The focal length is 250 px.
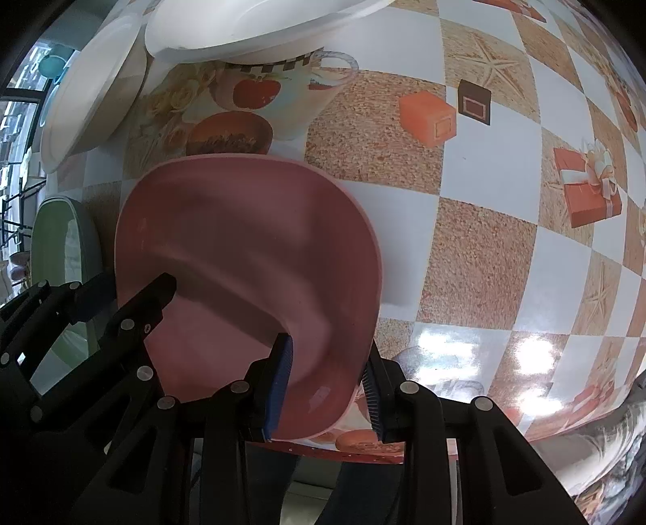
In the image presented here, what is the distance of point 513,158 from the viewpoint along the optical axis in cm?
9.6

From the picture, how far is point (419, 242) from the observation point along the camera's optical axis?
12.0 centimetres

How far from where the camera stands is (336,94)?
0.346 feet

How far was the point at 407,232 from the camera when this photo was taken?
0.120 meters

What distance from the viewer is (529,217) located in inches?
4.06

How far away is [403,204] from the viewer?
0.116m

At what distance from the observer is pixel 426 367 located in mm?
136

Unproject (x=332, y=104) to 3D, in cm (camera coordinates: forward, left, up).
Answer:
(10.7, -0.6, 8.9)

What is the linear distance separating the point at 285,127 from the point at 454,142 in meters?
0.090

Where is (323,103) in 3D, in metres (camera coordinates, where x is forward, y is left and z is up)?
(0.108, -0.001, 0.090)

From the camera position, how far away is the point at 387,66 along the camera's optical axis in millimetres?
96

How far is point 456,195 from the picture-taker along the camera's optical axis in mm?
110

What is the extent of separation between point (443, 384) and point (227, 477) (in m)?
0.141

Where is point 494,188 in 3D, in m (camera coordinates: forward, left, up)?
(0.104, -0.093, 0.047)
